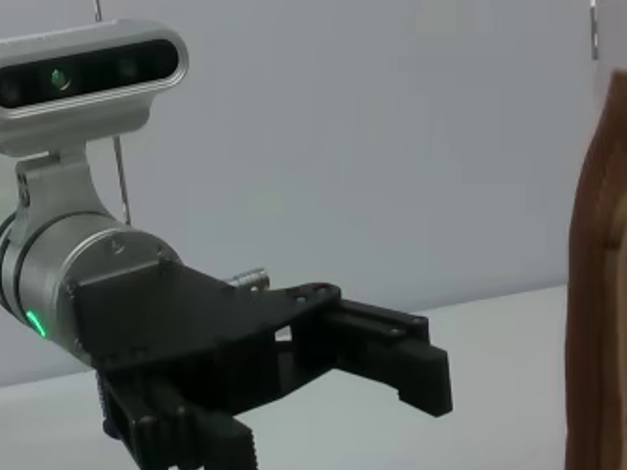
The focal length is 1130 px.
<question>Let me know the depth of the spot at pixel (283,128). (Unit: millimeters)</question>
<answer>About 890 millimeters.</answer>
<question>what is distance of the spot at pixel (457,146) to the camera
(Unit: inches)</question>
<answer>Looks like 36.8 inches.</answer>
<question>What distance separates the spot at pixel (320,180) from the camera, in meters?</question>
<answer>Roughly 0.909 meters.</answer>
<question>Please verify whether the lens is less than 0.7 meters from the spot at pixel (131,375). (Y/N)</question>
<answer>Y</answer>
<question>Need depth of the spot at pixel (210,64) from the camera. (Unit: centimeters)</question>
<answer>Somewhere near 86.2 centimeters.</answer>
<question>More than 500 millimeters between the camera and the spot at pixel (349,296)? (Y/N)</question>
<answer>Y</answer>
